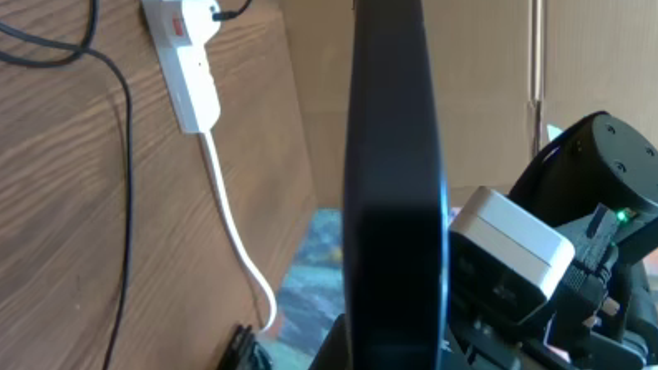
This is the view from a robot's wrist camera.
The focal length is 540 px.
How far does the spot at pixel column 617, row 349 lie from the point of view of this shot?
The depth is 293 mm.
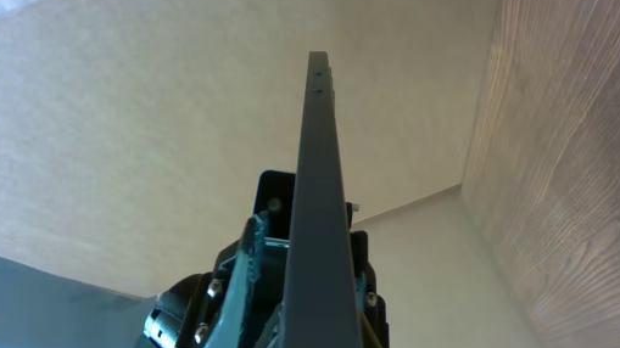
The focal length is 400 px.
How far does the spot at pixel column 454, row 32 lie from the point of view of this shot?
The depth is 463 mm.
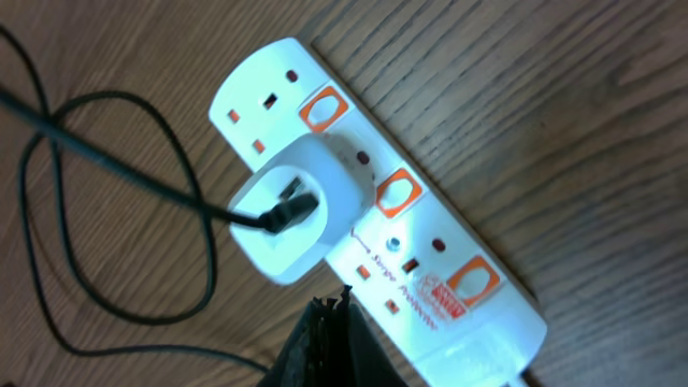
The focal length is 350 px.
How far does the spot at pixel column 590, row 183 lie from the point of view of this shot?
The depth is 158 mm.
